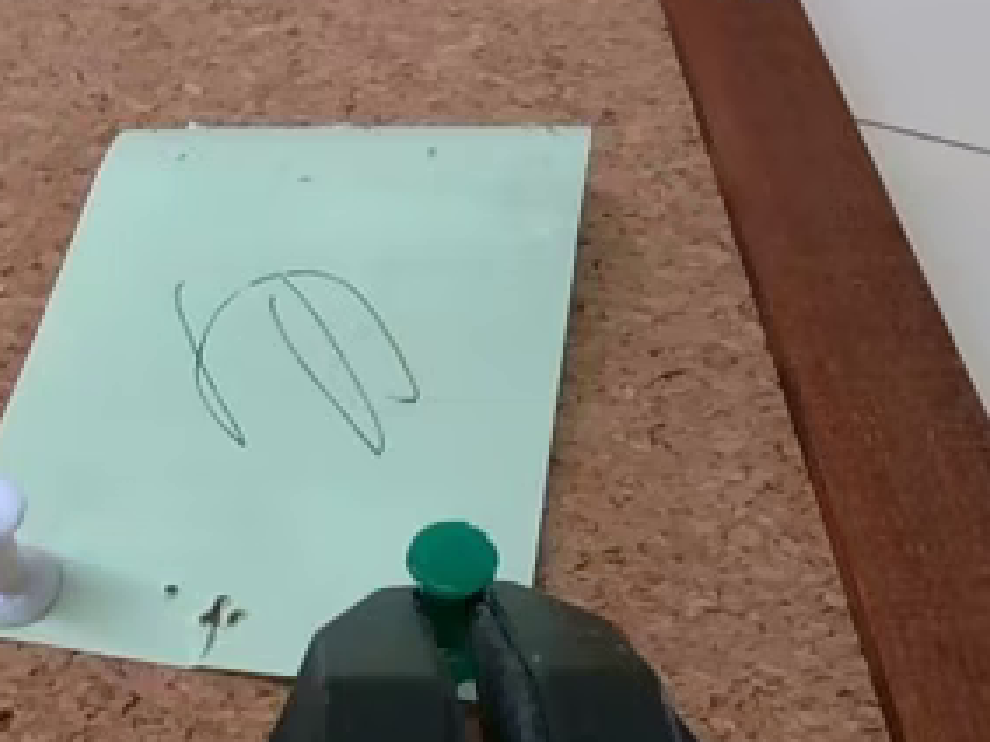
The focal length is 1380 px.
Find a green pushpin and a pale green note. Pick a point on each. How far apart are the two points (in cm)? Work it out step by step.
Green pushpin: pixel (453, 558), depth ≈ 10.2 cm
Pale green note: pixel (299, 341), depth ≈ 13.9 cm
Difference in the image plane ≈ 2.4 cm
Depth difference = 13.9 - 10.2 = 3.7 cm
Distance = sqrt(difference in the image plane^2 + depth difference^2) = sqrt(2.4^2 + 3.7^2) = 4.4 cm
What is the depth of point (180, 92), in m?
0.174
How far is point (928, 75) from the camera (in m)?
0.202
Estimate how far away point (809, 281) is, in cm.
14.5
